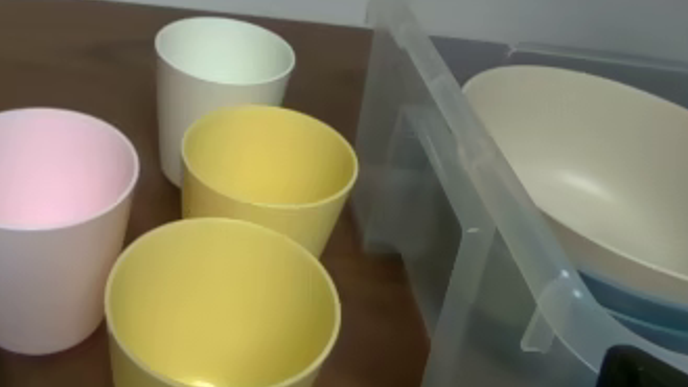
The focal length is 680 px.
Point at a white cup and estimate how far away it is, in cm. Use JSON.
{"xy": [224, 59], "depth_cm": 39.0}
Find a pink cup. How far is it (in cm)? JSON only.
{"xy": [34, 172], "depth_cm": 29.5}
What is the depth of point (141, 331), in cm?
25.0
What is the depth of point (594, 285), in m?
0.25
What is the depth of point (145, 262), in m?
0.24
